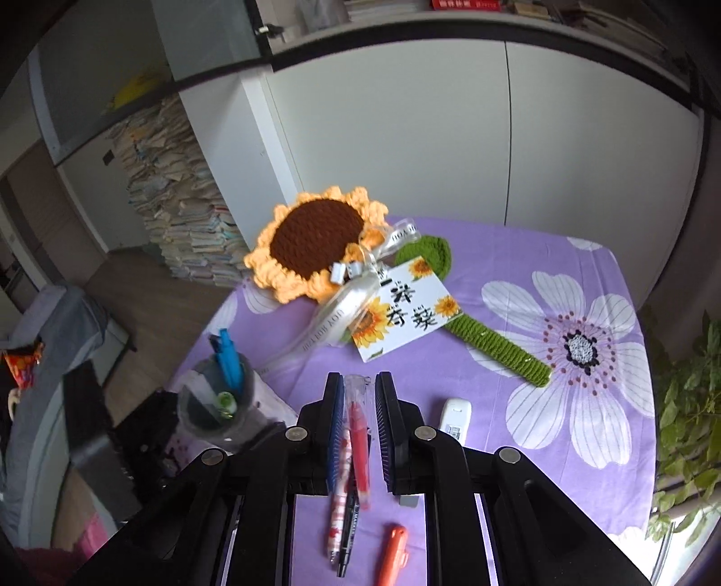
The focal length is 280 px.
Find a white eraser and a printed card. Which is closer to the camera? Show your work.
White eraser: at (456, 409), depth ≈ 21.0 cm
Printed card: at (414, 304), depth ≈ 28.1 cm
Depths: 21.0 < 28.1
Answer: white eraser
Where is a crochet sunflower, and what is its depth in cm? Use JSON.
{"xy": [309, 235], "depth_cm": 32.9}
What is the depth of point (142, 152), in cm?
77.9
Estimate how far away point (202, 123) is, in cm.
53.0
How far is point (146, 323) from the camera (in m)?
1.27
